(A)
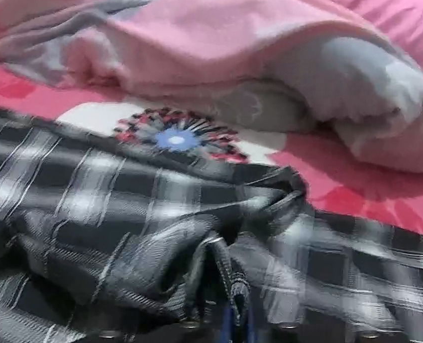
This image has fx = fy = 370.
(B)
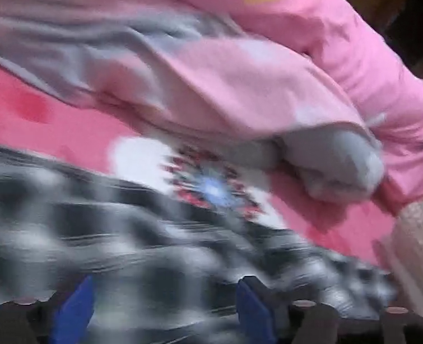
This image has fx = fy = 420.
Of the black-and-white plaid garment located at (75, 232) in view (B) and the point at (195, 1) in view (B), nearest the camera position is the black-and-white plaid garment located at (75, 232) in view (B).
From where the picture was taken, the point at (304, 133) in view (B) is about 52.3 cm away.
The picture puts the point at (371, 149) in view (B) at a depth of 52.5 cm.
